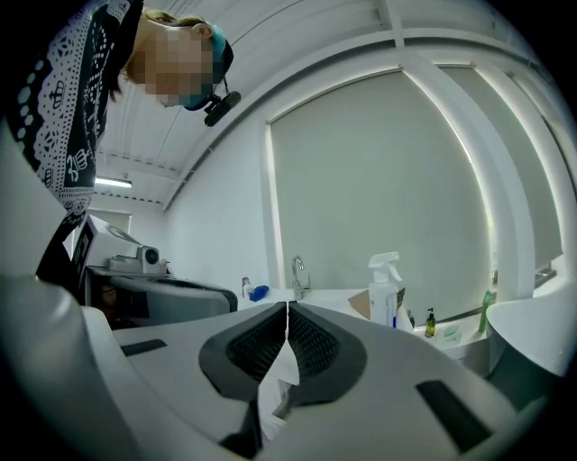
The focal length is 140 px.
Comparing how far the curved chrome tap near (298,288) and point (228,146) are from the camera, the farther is point (228,146).
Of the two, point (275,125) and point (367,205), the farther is point (275,125).
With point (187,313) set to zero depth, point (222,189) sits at 136.2 cm.
